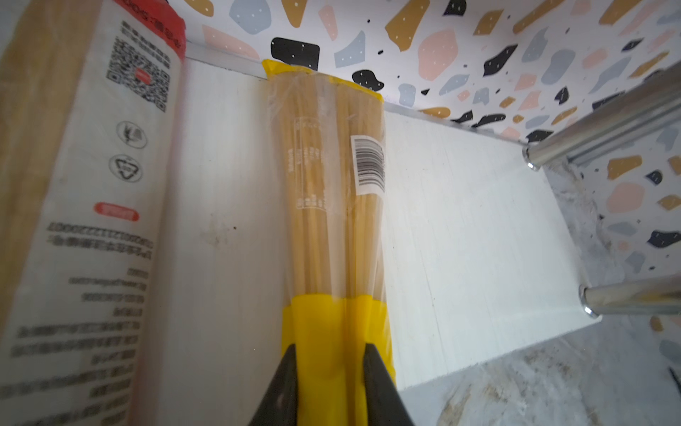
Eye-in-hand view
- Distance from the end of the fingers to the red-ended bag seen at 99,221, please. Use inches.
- 3.9 inches, roughly.
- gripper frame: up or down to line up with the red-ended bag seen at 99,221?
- Shift up.
